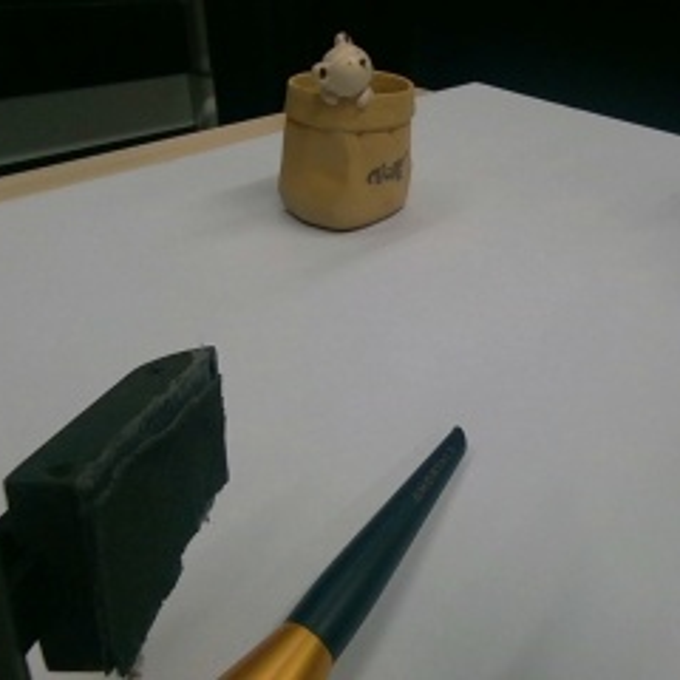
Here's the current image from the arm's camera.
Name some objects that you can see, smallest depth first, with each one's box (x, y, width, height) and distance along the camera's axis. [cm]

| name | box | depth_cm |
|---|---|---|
| small white animal figurine | [312, 31, 62, 77] | 31.7 |
| yellow sack-shaped pot | [278, 71, 136, 159] | 34.9 |

